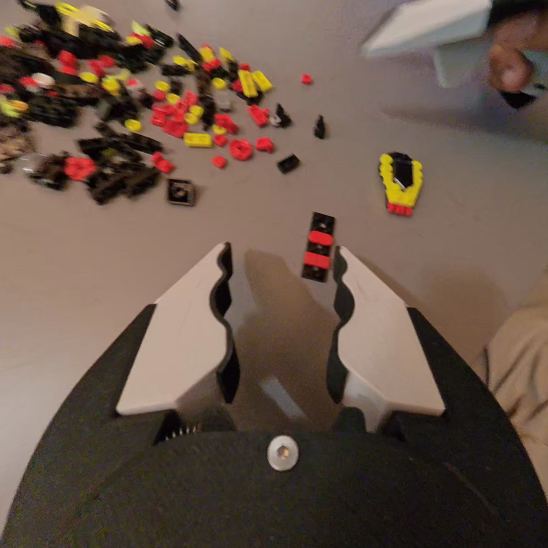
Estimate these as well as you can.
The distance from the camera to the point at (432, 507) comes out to 4.2 cm.
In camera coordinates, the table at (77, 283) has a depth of 15.3 cm.
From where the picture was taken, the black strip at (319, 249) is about 17.3 cm away.
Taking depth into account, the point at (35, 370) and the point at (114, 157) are 13.2 cm apart.
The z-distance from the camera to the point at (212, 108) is 19.4 cm.
